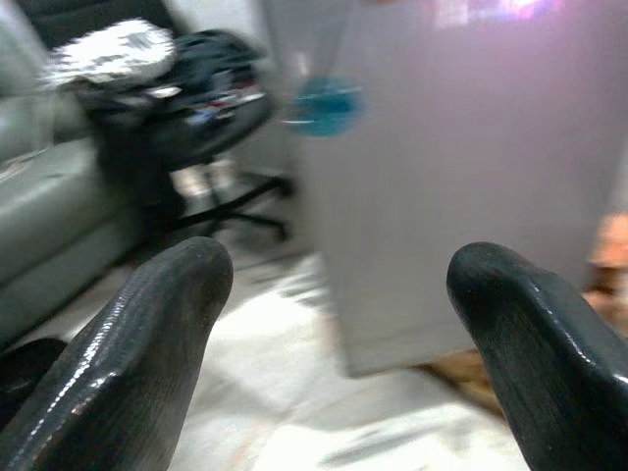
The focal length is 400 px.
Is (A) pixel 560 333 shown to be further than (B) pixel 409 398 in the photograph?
No

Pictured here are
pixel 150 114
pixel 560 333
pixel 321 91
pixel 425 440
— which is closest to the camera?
pixel 560 333

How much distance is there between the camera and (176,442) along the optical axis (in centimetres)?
7.8

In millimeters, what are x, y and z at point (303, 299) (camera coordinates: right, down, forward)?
(-42, 185, 1147)

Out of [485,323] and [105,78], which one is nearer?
[485,323]

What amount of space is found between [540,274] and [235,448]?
3.033 ft

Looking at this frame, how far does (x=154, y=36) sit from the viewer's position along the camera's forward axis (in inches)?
45.78

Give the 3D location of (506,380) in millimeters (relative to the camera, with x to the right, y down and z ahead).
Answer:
(37, 29, 78)

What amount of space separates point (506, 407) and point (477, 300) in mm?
22

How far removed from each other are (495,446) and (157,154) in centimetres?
101.2

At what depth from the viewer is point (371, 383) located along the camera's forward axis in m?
0.904

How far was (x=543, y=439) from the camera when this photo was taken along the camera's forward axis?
6.8 cm

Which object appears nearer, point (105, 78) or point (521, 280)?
point (521, 280)

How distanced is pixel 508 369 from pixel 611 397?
22mm

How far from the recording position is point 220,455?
84.7 centimetres

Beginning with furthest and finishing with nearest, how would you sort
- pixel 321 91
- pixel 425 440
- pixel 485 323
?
pixel 425 440 > pixel 321 91 > pixel 485 323

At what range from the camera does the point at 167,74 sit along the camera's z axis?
3.696 feet

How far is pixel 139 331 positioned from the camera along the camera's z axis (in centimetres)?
6.2

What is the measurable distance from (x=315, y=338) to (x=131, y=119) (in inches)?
28.12

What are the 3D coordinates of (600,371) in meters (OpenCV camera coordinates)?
(0.040, 0.020, 0.057)

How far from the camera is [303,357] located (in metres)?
0.992

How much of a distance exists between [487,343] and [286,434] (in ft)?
2.871

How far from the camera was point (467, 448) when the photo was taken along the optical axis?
0.777m
